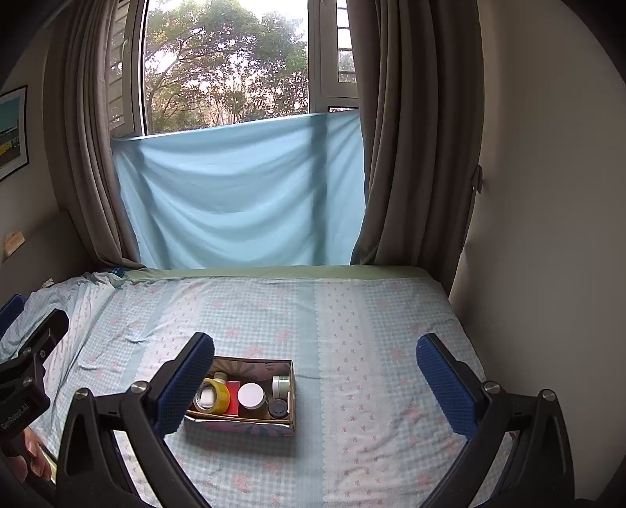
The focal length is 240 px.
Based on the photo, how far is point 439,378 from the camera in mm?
86

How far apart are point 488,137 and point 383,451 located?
1.094m

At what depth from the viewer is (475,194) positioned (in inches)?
29.87

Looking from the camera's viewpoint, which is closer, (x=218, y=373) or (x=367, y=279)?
(x=218, y=373)

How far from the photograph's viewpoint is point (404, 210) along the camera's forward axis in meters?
0.858

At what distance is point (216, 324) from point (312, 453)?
524mm

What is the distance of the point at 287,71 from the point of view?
0.760m

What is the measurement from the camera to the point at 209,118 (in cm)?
86.2

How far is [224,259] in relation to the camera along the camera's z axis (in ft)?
4.121

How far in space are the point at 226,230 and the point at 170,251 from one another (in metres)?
0.407

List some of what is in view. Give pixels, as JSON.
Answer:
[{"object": "wall", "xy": [548, 235]}]

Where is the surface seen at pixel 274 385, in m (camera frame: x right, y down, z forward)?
(-0.097, 0.288, 0.537)

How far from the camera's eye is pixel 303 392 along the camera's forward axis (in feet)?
1.927

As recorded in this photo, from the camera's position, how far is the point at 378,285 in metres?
0.908

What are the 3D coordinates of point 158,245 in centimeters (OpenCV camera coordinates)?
(-91.5, -13.6, 120.3)

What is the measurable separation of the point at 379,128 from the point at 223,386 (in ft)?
2.988

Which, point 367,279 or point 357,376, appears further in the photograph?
point 367,279

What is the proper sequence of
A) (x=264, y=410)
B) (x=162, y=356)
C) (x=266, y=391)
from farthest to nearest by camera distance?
1. (x=162, y=356)
2. (x=266, y=391)
3. (x=264, y=410)
